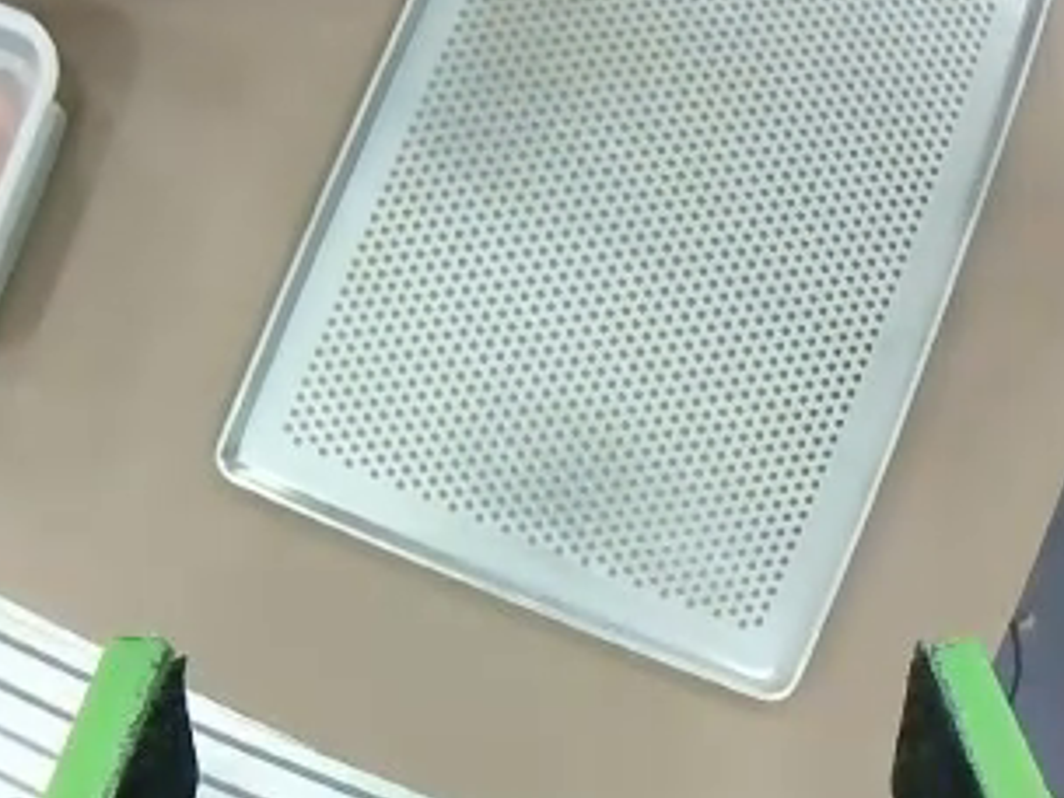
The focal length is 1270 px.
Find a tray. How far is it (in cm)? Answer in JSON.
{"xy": [596, 337], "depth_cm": 62.0}
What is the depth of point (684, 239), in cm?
62.3
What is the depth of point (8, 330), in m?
0.62
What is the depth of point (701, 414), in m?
0.62
